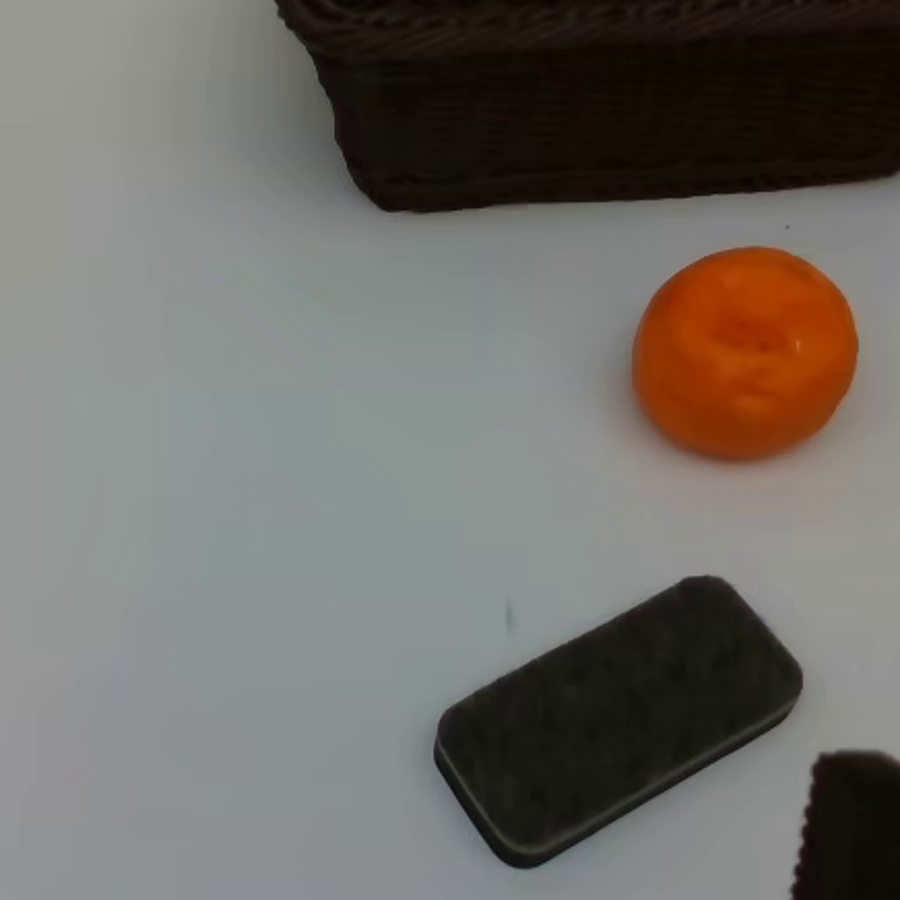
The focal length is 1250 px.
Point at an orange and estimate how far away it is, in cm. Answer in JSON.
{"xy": [746, 347], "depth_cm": 42.1}
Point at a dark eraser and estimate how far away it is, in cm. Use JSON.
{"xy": [634, 704], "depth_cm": 38.1}
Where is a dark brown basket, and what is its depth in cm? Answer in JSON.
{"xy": [475, 100], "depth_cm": 46.4}
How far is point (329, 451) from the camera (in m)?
0.455
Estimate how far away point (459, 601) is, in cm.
41.9
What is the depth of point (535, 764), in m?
0.370
